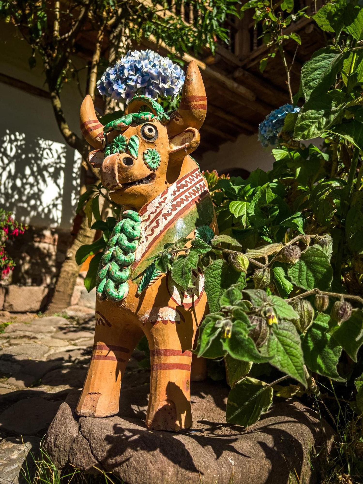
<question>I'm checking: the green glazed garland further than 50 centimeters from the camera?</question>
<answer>yes</answer>
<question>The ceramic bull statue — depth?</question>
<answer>approx. 102.2 centimeters</answer>
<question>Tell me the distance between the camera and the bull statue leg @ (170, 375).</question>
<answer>approx. 93.6 centimeters</answer>
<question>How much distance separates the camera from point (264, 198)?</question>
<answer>approx. 106.5 centimeters</answer>
